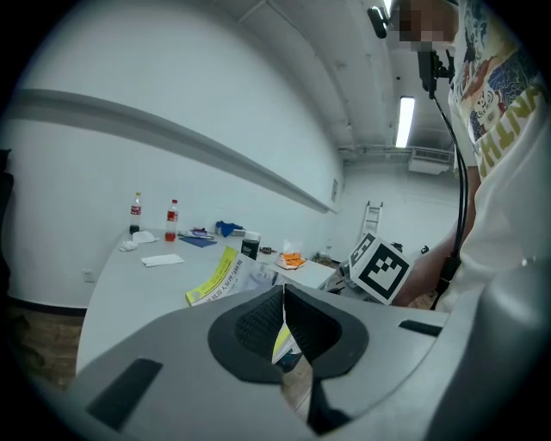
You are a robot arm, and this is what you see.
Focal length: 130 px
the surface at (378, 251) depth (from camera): 0.142 metres
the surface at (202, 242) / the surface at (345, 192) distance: 3.927 metres
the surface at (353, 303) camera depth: 0.067 metres
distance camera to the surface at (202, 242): 0.771 metres
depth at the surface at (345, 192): 3.670 metres
